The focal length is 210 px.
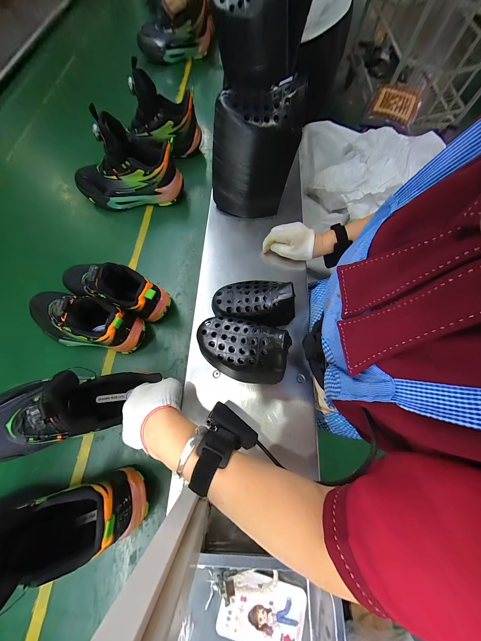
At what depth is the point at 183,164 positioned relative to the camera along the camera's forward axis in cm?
59.5

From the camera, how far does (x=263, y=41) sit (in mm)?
388

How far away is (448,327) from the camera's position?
14.4 centimetres

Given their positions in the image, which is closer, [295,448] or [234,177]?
[295,448]

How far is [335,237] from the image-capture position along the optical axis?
0.437 metres

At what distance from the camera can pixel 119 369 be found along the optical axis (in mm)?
426

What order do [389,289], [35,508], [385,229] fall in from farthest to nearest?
[35,508] → [385,229] → [389,289]

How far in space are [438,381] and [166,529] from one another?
0.282 meters

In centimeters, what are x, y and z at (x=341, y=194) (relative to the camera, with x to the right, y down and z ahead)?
(31.5, -39.0, 64.5)

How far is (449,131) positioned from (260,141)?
2.004 meters

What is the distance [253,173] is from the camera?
1.395ft

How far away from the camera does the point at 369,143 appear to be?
74.2cm

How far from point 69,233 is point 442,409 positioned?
897 millimetres

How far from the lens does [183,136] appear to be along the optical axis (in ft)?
1.955

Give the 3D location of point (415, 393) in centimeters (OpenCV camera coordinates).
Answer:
(13.3, 5.5, 15.8)

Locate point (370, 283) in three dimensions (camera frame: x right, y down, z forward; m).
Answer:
(0.136, -0.038, 0.216)

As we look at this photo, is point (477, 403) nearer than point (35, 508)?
Yes

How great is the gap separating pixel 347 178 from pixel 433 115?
162.4 cm

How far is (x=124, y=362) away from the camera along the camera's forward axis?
429mm

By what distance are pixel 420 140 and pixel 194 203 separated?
0.851 metres

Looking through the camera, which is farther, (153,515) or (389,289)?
(153,515)

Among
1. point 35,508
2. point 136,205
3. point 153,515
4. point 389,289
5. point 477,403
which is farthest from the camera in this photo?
point 136,205

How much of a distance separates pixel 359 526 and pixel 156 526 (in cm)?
33.6
